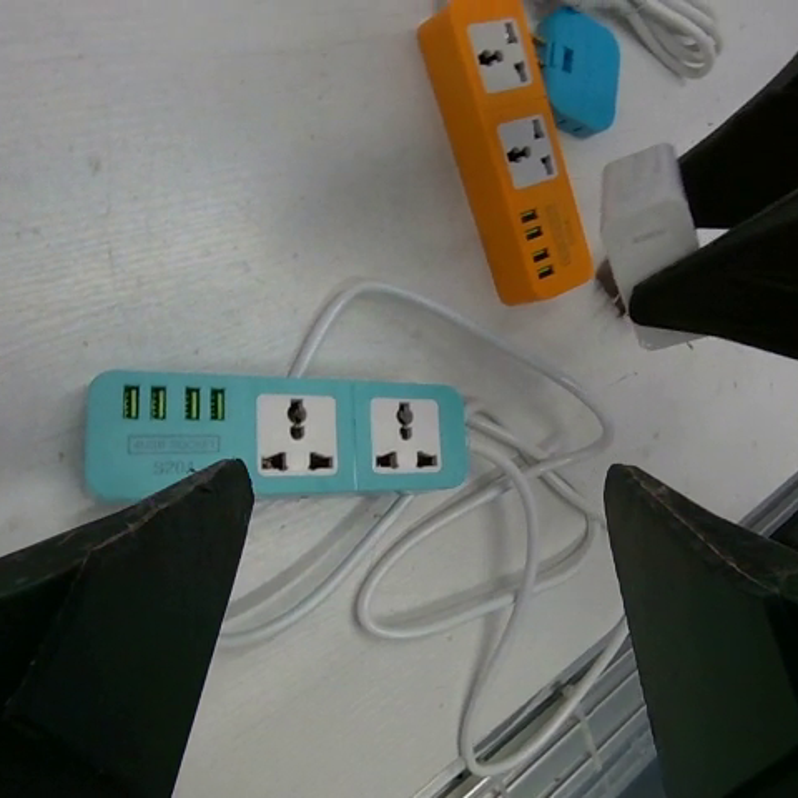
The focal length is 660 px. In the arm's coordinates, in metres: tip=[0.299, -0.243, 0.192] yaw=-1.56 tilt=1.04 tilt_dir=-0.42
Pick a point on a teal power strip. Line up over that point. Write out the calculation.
Teal power strip: at (306, 436)
Going straight down, the gripper lands at: (239, 451)
Error right in the picture ≈ 0.027 m
Error up in the picture ≈ 0.006 m
Picture right, in the arm's axes = (cos(yaw), sin(yaw)) = (cos(-1.56), sin(-1.56)) = (0.011, -1.000)
Picture up, in the arm's axes = (-sin(yaw), cos(yaw)) = (1.000, 0.011)
Move = error right · picture right + error up · picture up = 0.027 · (0.011, -1.000) + 0.006 · (1.000, 0.011) = (0.006, -0.027) m
Goal = tip + move = (0.299, -0.243) + (0.006, -0.027) = (0.305, -0.270) m
Length of the move = √(0.006² + (-0.027)²) = 0.028 m
Lined up already (within 0.02 m)? 0.028 ≥ 0.02, so no
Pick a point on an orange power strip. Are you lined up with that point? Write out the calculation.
Orange power strip: at (477, 45)
Going straight down, the gripper lands at: (239, 451)
Error right in the picture ≈ 0.117 m
Error up in the picture ≈ 0.201 m
Picture right, in the arm's axes = (cos(yaw), sin(yaw)) = (cos(-1.56), sin(-1.56)) = (0.011, -1.000)
Picture up, in the arm's axes = (-sin(yaw), cos(yaw)) = (1.000, 0.011)
Move = error right · picture right + error up · picture up = 0.117 · (0.011, -1.000) + 0.201 · (1.000, 0.011) = (0.202, -0.115) m
Goal = tip + move = (0.299, -0.243) + (0.202, -0.115) = (0.501, -0.358) m
Length of the move = √(0.202² + (-0.115)²) = 0.232 m
Lined up (within 0.02 m)? 0.232 ≥ 0.02, so no
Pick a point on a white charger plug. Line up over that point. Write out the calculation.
White charger plug: at (647, 220)
Going straight down, the gripper lands at: (239, 451)
Error right in the picture ≈ 0.091 m
Error up in the picture ≈ 0.077 m
Picture right, in the arm's axes = (cos(yaw), sin(yaw)) = (cos(-1.56), sin(-1.56)) = (0.011, -1.000)
Picture up, in the arm's axes = (-sin(yaw), cos(yaw)) = (1.000, 0.011)
Move = error right · picture right + error up · picture up = 0.091 · (0.011, -1.000) + 0.077 · (1.000, 0.011) = (0.078, -0.090) m
Goal = tip + move = (0.299, -0.243) + (0.078, -0.090) = (0.377, -0.333) m
Length of the move = √(0.078² + (-0.090)²) = 0.119 m
Lined up already (within 0.02 m)? 0.119 ≥ 0.02, so no
